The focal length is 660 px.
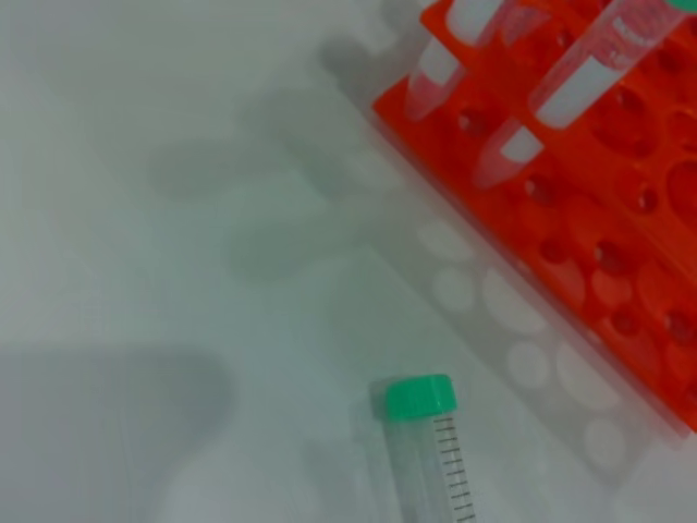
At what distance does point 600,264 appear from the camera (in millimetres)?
246

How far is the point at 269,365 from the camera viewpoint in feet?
0.66

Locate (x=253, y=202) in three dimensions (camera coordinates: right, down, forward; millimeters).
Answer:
(-29, -21, 220)

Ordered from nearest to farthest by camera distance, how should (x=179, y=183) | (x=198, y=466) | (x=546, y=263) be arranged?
1. (x=198, y=466)
2. (x=179, y=183)
3. (x=546, y=263)

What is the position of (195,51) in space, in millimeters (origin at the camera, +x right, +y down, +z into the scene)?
(-51, -75, 235)

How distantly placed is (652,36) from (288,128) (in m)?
0.12

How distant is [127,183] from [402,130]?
0.10 meters

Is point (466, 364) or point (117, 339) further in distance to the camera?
point (466, 364)

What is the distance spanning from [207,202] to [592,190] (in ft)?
0.39

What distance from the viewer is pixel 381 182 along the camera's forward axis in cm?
23.9

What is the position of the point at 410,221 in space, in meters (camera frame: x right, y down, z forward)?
(0.025, -0.015, 0.236)

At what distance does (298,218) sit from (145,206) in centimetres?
4.9

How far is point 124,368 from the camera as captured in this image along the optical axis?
0.19 metres

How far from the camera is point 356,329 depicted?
8.43 inches

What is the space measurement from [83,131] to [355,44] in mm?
109

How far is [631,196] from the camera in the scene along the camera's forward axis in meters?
0.20

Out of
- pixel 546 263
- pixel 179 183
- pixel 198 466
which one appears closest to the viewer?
pixel 198 466

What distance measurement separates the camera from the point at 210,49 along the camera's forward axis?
0.24m

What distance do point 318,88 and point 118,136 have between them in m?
0.07

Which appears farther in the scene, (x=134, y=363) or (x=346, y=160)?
(x=346, y=160)

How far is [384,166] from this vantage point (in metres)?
0.24

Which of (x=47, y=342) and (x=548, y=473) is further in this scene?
(x=548, y=473)

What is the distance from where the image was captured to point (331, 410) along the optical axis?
0.661 feet
